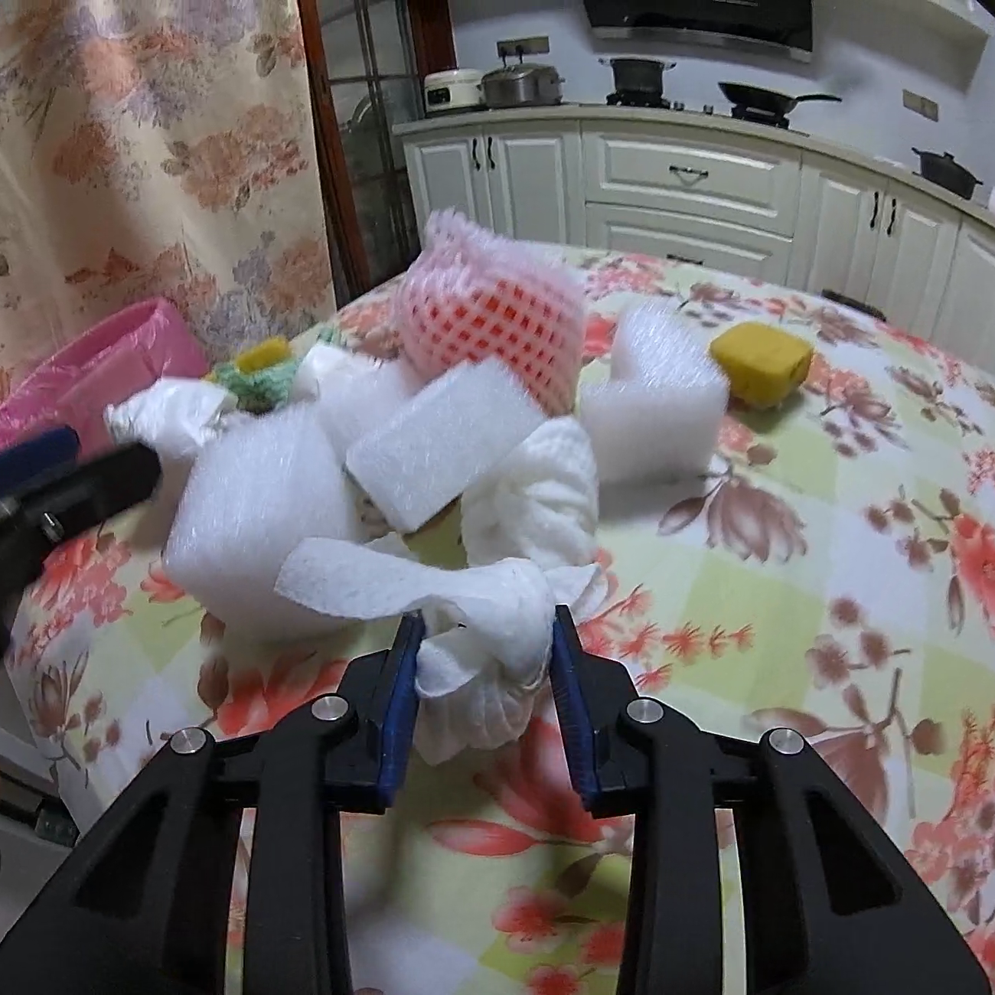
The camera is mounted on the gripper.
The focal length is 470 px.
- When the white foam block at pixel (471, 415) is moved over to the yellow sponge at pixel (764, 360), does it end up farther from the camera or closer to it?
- Farther
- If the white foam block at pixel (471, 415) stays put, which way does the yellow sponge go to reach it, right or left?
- Left
